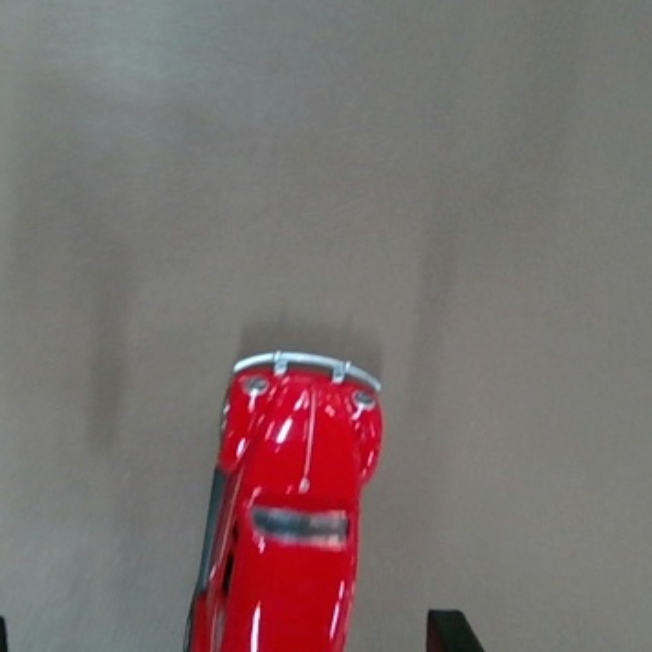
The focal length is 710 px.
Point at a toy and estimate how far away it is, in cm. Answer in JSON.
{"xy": [303, 414], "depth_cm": 19.3}
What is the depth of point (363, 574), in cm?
22.6
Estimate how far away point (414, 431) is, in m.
0.22
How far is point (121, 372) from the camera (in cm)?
20.9
